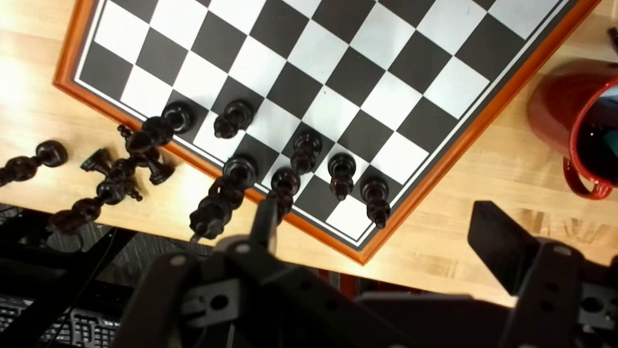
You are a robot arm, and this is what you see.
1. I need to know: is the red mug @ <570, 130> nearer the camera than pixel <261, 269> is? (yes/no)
no
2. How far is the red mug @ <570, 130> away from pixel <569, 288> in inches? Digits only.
8.6
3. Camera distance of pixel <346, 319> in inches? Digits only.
3.0
